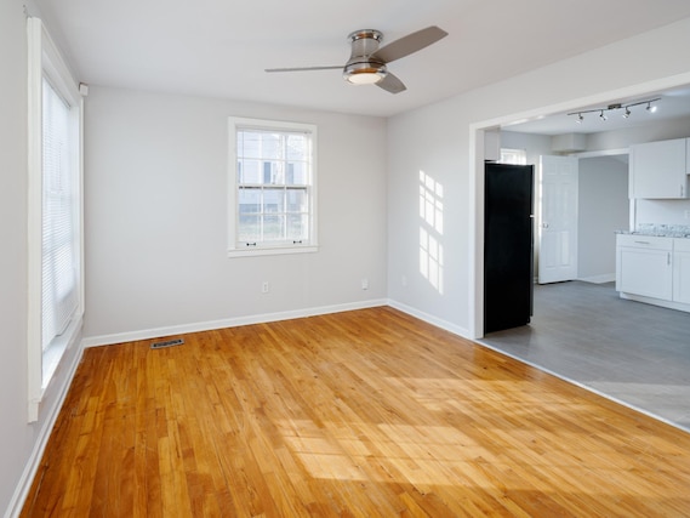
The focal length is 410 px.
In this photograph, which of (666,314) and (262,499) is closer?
(262,499)

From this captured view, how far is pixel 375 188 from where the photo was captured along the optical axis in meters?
5.84

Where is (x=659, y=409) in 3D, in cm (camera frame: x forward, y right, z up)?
(296, 219, -105)

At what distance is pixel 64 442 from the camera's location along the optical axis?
8.10 feet

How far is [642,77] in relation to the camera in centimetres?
299

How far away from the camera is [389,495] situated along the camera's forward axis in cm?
205

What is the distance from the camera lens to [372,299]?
5.96 meters

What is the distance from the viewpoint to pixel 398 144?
5639 millimetres

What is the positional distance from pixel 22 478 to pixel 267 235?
3.53 metres

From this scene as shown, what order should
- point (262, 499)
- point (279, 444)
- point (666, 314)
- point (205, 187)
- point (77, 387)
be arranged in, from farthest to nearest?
1. point (666, 314)
2. point (205, 187)
3. point (77, 387)
4. point (279, 444)
5. point (262, 499)

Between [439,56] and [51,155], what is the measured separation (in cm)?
305

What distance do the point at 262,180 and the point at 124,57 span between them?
2.00m

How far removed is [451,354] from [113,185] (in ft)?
12.5

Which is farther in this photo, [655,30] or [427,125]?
[427,125]

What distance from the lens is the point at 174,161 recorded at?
4482 mm

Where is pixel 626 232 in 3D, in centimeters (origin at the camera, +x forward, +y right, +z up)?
(637, 423, 40)

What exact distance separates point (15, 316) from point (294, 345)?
8.84ft

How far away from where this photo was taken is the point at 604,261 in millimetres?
8082

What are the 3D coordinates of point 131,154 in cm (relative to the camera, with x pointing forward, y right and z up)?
(426, -223, 109)

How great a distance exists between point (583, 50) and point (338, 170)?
9.87 feet

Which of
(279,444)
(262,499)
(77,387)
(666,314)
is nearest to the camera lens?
(262,499)

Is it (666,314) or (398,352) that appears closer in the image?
(398,352)

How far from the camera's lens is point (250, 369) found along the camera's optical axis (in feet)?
12.0
